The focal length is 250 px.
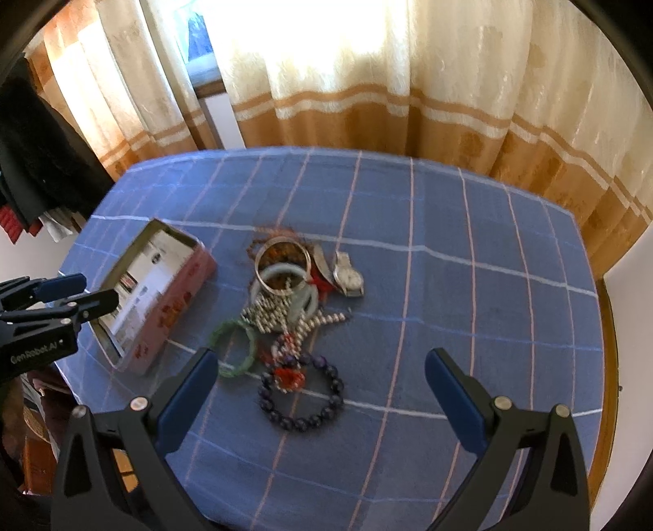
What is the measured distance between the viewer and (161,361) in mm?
259

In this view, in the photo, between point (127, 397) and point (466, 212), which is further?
point (466, 212)

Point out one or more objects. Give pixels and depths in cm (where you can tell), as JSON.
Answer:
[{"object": "dark bead bracelet", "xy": [302, 398]}, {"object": "green bangle", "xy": [234, 346]}, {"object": "blue tablecloth", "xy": [469, 286], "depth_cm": 25.8}, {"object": "pale jade bangle", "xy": [285, 286]}, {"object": "wristwatch", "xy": [348, 279], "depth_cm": 27.3}, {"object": "gold ring bangle", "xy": [281, 263]}]

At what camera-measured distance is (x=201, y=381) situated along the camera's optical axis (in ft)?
0.28

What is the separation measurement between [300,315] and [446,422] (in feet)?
0.61

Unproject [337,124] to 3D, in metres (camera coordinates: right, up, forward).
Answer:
(0.054, 0.454, 0.638)

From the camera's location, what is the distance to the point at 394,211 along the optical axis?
0.32 meters

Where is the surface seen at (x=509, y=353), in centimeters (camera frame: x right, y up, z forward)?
(21.5, -8.4, 21.2)

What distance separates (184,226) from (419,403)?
16.40 inches

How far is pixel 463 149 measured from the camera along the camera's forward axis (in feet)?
1.88

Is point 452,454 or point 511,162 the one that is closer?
point 452,454

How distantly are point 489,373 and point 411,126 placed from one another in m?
0.68

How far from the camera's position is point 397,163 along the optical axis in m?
0.37

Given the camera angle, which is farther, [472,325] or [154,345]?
[154,345]

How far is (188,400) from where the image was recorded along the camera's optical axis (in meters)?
0.07

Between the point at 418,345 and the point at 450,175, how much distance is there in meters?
0.29

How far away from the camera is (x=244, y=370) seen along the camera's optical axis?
0.782 ft

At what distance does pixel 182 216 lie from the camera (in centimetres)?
38.3
